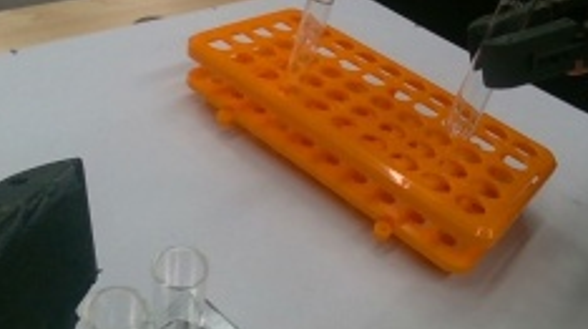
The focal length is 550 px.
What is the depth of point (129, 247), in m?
0.292
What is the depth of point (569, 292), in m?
0.335
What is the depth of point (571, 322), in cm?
31.6
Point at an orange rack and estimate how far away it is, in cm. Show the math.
Position in the image: (370, 131)
Opposite edges: (191, 38), (514, 222)
Size in pixels = sqrt((514 - 191)^2 + (222 - 38)^2) = 372 px
Actual size: about 24.3 cm
Depth = focal length * actual size / size in pixels = 550 * 24.3 / 372 = 35.9 cm
